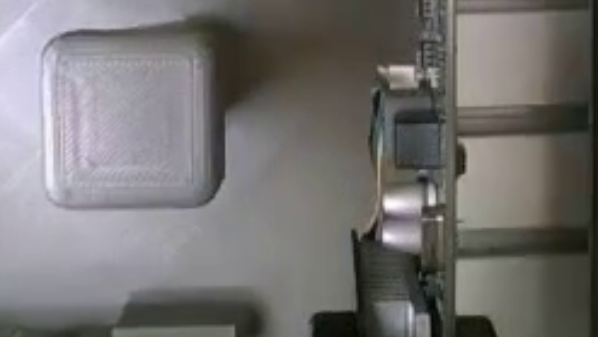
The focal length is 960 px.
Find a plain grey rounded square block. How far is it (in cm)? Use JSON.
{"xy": [136, 117], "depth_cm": 15.4}
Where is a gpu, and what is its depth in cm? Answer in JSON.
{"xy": [410, 158], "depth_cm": 14.4}
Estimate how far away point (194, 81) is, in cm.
15.4
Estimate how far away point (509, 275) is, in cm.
30.6
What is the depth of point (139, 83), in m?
0.153
